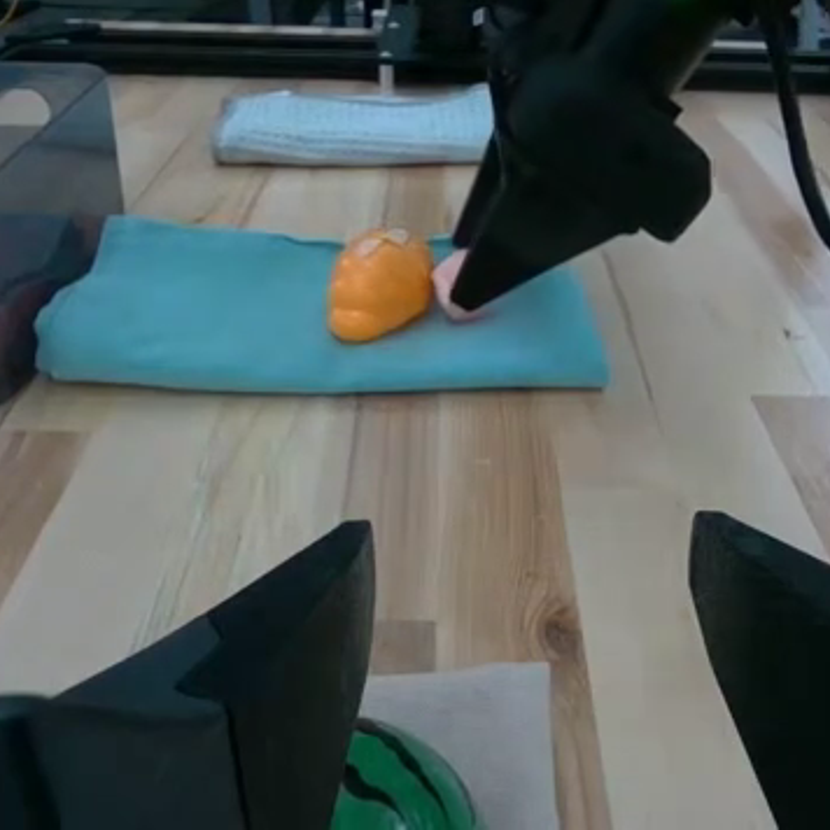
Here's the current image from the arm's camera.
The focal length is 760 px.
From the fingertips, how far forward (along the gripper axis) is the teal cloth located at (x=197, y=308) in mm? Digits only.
233
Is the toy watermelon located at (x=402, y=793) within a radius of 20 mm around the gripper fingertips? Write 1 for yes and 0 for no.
0
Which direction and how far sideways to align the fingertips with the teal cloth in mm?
127 left
